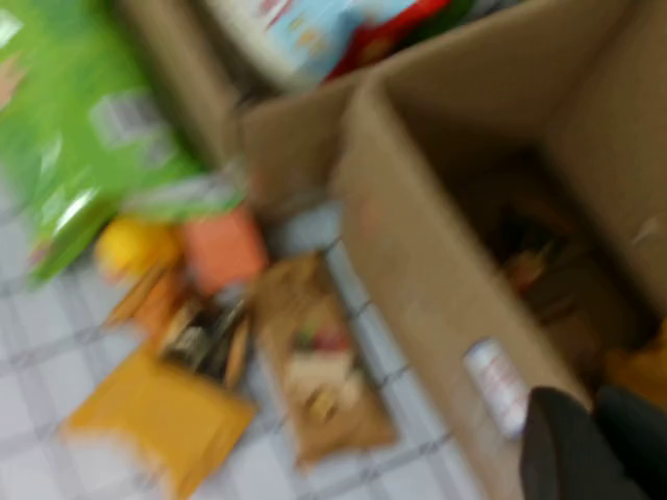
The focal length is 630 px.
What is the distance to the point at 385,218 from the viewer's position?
0.27m

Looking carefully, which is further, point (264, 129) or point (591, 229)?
point (591, 229)

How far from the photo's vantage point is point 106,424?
0.35m

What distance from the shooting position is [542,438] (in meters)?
0.10

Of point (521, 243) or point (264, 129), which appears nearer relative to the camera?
point (264, 129)

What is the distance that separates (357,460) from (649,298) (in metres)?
0.21

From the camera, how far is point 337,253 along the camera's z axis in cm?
41.9

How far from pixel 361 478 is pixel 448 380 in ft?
0.35

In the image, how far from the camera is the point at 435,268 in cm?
24.8

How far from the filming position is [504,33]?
27.8 centimetres

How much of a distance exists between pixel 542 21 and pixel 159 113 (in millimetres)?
227

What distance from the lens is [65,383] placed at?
14.92 inches

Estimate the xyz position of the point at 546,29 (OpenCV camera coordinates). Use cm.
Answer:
(9.8, -10.7, 28.9)

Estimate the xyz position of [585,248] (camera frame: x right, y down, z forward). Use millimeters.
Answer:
(169, -11, 424)

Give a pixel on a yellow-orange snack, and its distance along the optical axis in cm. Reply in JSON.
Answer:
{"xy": [641, 370], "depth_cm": 35.4}

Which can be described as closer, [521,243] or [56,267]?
[56,267]

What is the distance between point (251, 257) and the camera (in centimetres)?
38.2

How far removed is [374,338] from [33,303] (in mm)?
213
